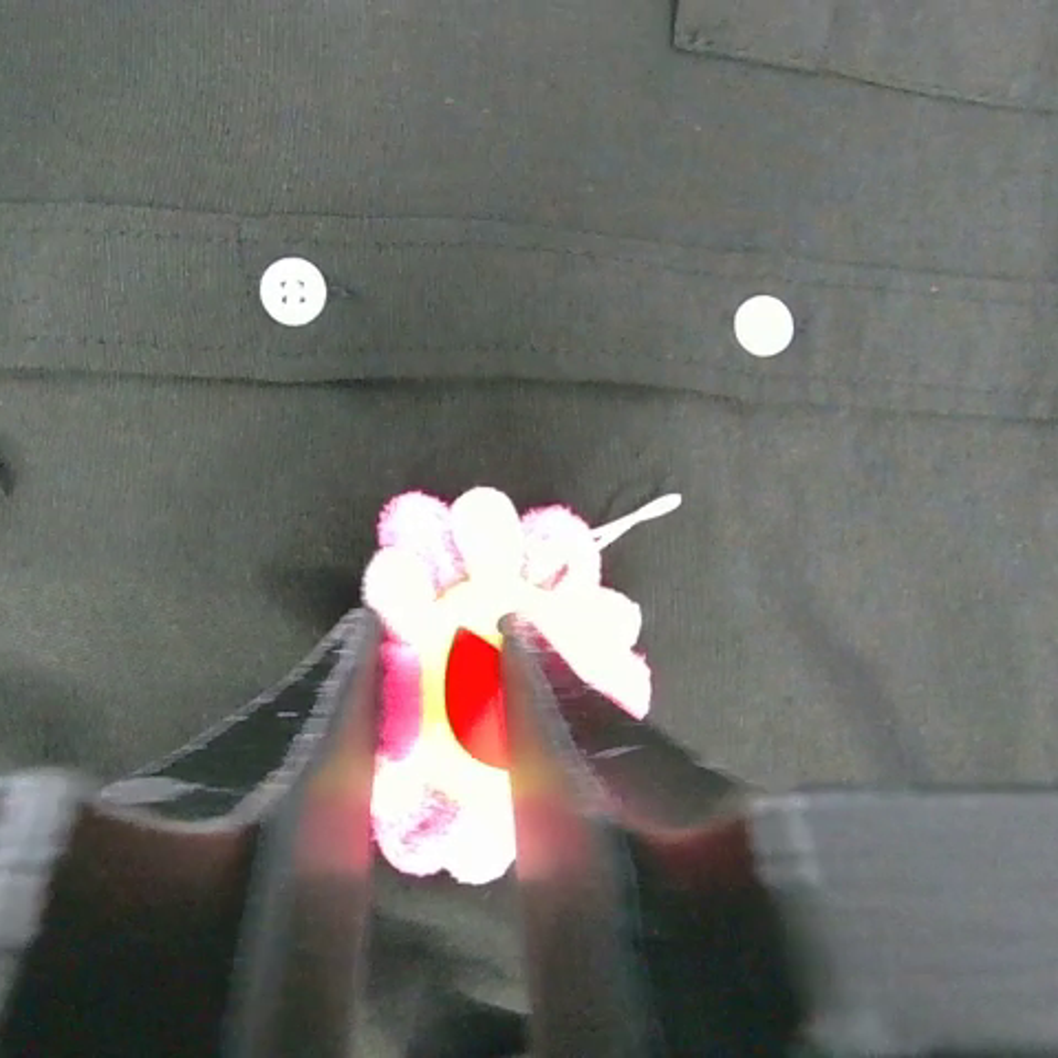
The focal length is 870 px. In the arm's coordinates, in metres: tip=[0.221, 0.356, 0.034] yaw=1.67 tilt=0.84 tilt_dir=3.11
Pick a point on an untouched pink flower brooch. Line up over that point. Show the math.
Untouched pink flower brooch: pixel (463, 563)
Where the gripper would land: (439, 631)
Error right in the image ≈ 0.003 m
Error up in the image ≈ 0.012 m
Image right, in the arm's axes = (cos(yaw), sin(yaw)) = (cos(1.67), sin(1.67)) = (-0.099, 0.995)
Image up, in the arm's axes = (-sin(yaw), cos(yaw)) = (-0.995, -0.099)
Move = error right × image right + error up × image up = 0.003 × (-0.099, 0.995) + 0.012 × (-0.995, -0.099) = (-0.012, 0.002) m
New position = tip + move = (0.221, 0.356) + (-0.012, 0.002) = (0.209, 0.358) m
Length of the move = √((-0.012)² + 0.002²) = 0.012 m
Lined up before the move (within 0.02 m)? 0.012 < 0.02, so yes
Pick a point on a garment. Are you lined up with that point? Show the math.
Garment: pixel (547, 199)
Where the gripper would land: (439, 631)
Error right in the image ≈ 0.022 m
Error up in the image ≈ 0.079 m
Image right, in the arm's axes = (cos(yaw), sin(yaw)) = (cos(1.67), sin(1.67)) = (-0.099, 0.995)
Image up, in the arm's axes = (-sin(yaw), cos(yaw)) = (-0.995, -0.099)
Move = error right × image right + error up × image up = 0.022 × (-0.099, 0.995) + 0.079 × (-0.995, -0.099) = (-0.081, 0.014) m
New position = tip + move = (0.221, 0.356) + (-0.081, 0.014) = (0.140, 0.370) m
Length of the move = √((-0.081)² + 0.014²) = 0.082 m
Lined up (within 0.02 m)? 0.082 ≥ 0.02, so no
